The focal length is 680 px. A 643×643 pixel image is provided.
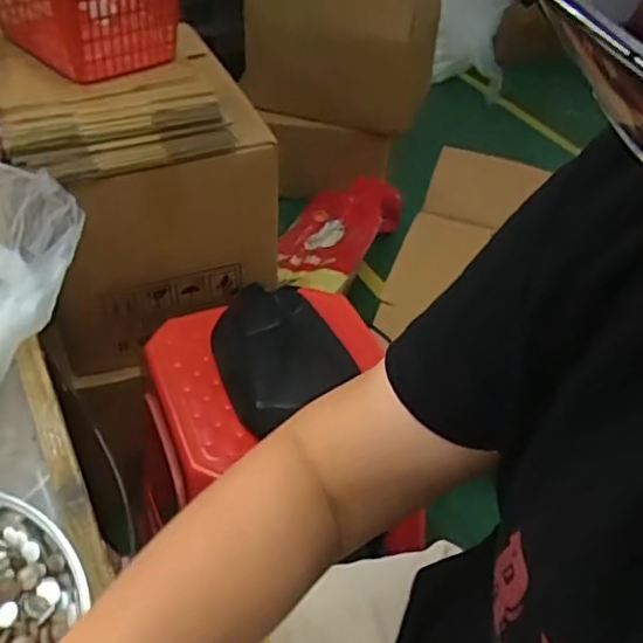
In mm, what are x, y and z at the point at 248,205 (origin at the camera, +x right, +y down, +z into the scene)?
(-98, -156, 915)

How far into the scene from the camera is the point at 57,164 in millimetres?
747

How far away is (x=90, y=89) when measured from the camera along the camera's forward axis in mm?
800

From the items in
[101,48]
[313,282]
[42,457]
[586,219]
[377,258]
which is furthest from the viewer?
[377,258]

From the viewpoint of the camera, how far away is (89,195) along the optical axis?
78.6 centimetres

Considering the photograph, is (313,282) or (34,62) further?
(313,282)

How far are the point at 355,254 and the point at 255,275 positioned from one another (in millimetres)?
606

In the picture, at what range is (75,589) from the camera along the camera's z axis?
424 millimetres

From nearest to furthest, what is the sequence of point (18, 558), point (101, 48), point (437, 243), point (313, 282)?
point (18, 558)
point (101, 48)
point (437, 243)
point (313, 282)

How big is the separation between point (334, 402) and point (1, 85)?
1.863ft

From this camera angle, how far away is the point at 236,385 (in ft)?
2.56

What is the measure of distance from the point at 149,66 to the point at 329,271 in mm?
757

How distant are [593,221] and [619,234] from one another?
0.036 feet

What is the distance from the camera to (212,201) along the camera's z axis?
881 millimetres

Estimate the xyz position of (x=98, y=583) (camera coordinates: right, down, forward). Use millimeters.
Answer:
(-141, 166, 431)

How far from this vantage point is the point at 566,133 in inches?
75.95

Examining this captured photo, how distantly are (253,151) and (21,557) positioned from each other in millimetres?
569

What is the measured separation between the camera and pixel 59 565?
0.44 m

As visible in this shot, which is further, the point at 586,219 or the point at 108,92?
the point at 108,92

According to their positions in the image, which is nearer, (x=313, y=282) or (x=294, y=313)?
(x=294, y=313)

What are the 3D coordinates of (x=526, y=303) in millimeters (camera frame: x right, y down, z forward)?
(84, -7, 279)

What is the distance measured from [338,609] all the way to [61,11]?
25.98 inches

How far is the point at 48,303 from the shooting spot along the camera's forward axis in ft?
1.74
